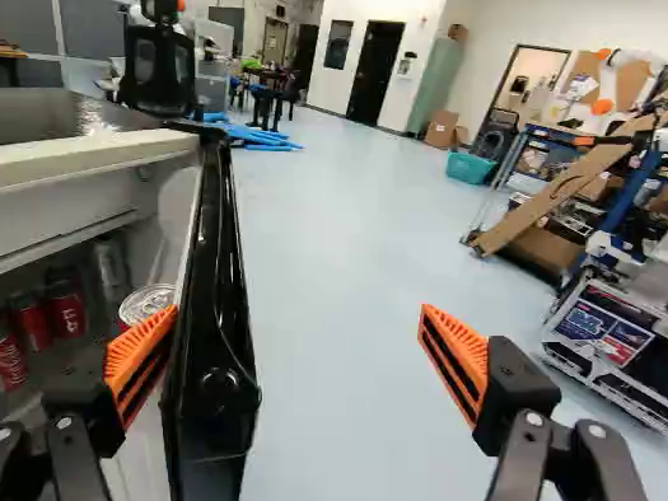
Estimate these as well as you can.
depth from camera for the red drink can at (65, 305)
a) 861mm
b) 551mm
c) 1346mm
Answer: b
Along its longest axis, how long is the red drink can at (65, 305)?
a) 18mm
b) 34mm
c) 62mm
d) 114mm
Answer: d
